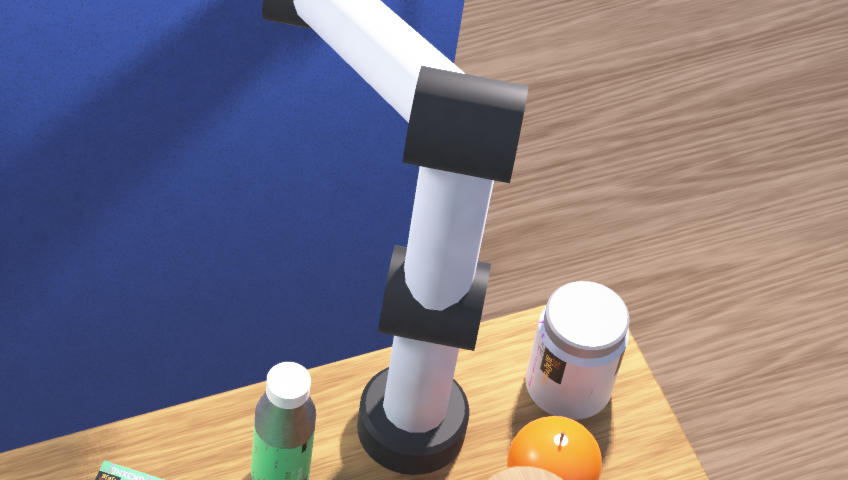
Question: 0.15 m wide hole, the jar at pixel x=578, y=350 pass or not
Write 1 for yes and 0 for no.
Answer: 1

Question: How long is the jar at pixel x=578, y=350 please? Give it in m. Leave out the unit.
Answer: 0.11

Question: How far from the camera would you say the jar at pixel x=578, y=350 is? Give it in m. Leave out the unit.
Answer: 1.56

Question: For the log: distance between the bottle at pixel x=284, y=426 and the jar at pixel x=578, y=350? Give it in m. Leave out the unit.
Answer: 0.23

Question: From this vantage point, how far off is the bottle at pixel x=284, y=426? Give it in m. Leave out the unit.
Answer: 1.48

